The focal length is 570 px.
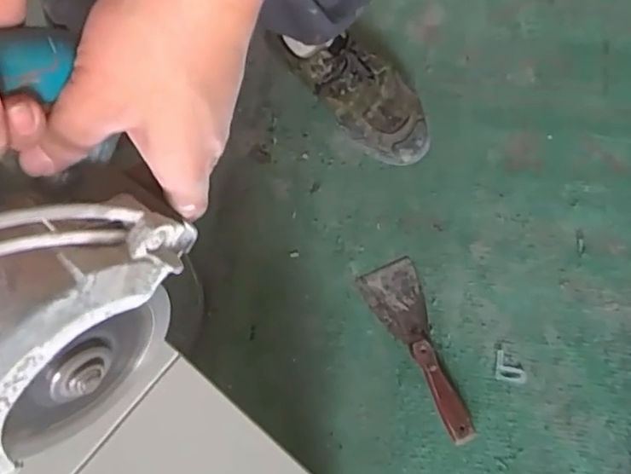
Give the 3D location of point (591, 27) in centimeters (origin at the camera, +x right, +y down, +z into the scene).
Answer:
(38.5, -29.2, 79.0)

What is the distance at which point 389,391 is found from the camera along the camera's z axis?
667mm

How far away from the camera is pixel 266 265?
71.1 centimetres

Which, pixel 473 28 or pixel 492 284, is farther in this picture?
pixel 473 28

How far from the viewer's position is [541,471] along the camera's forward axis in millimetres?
628

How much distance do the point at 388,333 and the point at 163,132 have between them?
494mm

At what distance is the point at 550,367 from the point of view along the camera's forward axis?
661 mm

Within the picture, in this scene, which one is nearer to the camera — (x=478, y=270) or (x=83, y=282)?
(x=83, y=282)

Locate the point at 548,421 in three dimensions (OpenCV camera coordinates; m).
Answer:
(0.264, 0.209, 0.642)

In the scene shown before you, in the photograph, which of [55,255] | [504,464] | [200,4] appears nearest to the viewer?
[200,4]

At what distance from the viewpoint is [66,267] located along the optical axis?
23.7 cm

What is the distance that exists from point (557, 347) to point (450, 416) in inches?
6.13

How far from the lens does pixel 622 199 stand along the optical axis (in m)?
0.72

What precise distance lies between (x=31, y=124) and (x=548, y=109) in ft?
2.22

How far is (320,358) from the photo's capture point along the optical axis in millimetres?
682

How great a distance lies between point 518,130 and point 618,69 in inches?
6.78

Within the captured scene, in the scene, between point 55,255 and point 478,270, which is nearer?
point 55,255

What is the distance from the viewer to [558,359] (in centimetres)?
66.5

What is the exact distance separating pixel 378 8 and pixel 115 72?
2.166 feet

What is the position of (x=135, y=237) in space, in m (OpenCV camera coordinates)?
(-0.082, 0.000, 0.258)

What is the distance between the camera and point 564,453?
63.2cm

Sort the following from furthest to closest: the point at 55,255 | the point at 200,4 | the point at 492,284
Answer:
the point at 492,284, the point at 55,255, the point at 200,4

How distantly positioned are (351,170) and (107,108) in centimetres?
53.1
